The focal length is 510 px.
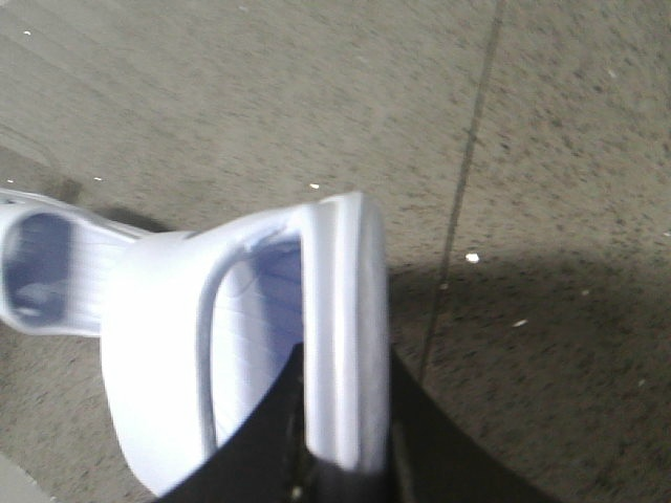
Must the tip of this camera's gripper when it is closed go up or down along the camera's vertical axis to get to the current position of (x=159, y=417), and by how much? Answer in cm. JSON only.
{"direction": "down", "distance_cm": 2.4}

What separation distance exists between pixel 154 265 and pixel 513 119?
0.204m

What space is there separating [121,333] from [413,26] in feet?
0.910

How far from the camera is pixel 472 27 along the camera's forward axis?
319mm

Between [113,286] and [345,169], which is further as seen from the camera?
[345,169]

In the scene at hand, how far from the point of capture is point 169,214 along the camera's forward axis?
0.434m

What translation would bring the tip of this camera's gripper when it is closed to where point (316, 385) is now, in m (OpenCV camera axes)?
(-0.006, -0.008, -0.033)

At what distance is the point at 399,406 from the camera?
0.084 meters

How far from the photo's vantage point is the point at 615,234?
0.230 meters

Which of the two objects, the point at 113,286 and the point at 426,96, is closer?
the point at 113,286

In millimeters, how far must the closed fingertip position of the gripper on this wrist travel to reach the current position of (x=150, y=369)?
76

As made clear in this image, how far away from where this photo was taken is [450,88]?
0.312 m

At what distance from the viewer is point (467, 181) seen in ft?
0.925

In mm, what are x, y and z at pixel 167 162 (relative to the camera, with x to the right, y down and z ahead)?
(-148, -69, 465)

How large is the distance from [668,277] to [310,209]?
0.182m

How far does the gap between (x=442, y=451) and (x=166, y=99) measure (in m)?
0.498

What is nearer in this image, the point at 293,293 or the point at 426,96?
the point at 293,293

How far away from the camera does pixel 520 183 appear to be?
0.264m

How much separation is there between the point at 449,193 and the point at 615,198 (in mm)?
81

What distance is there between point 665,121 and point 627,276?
0.246ft

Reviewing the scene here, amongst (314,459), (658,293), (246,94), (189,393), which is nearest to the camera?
(314,459)

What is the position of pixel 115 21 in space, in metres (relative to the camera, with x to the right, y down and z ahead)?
(-0.268, -0.270, 0.645)

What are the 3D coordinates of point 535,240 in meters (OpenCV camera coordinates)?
(0.097, 0.001, 0.249)

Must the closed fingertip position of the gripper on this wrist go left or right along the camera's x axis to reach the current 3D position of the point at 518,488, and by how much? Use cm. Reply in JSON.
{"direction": "right", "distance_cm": 1.9}

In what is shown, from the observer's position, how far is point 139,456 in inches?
6.96

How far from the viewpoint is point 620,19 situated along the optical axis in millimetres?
265

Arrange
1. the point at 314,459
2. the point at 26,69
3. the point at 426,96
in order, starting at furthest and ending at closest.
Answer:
the point at 26,69
the point at 426,96
the point at 314,459
